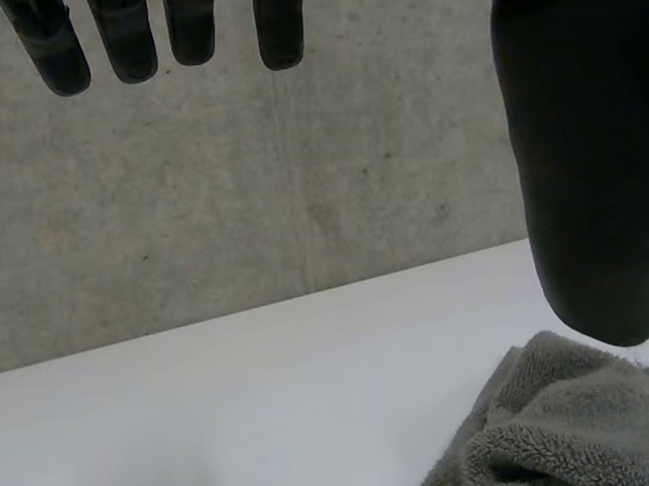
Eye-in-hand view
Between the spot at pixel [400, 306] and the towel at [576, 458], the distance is 415 mm.
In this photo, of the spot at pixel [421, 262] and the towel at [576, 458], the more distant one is the spot at pixel [421, 262].
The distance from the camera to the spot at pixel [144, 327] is 677 mm.
